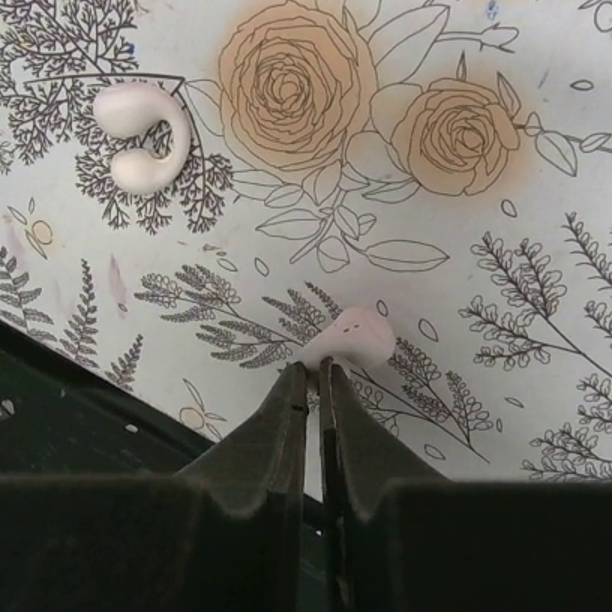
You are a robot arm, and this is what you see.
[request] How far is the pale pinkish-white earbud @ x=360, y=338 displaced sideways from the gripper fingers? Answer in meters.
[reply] right: 0.012
